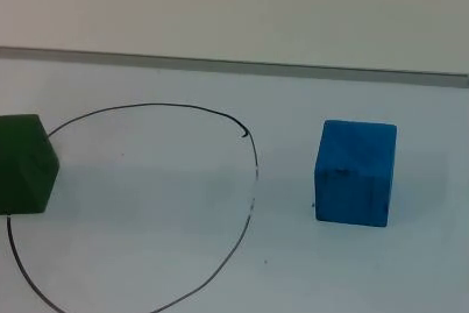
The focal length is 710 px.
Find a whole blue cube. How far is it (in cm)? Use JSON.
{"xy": [355, 172], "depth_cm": 44.1}
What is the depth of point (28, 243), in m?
0.480
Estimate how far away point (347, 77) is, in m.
0.584
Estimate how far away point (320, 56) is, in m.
0.612
